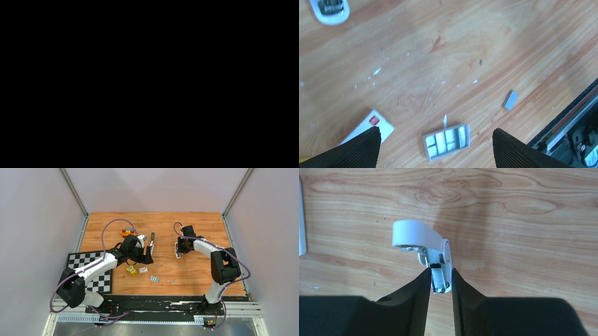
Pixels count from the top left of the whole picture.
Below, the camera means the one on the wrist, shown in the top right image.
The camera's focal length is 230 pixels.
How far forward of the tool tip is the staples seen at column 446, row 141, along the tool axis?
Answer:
~2.6 in
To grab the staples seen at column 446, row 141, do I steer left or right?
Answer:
right
